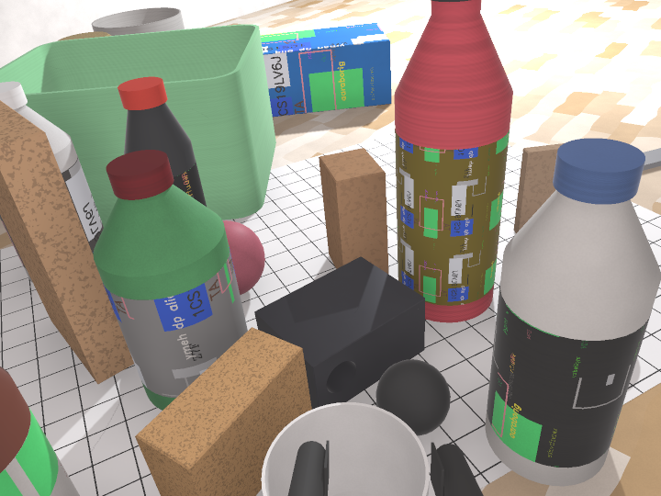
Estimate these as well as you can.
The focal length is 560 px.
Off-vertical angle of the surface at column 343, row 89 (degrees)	0
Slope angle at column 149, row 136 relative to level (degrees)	70
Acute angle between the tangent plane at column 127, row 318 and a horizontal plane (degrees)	90
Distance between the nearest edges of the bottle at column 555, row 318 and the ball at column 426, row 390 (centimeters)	1.9
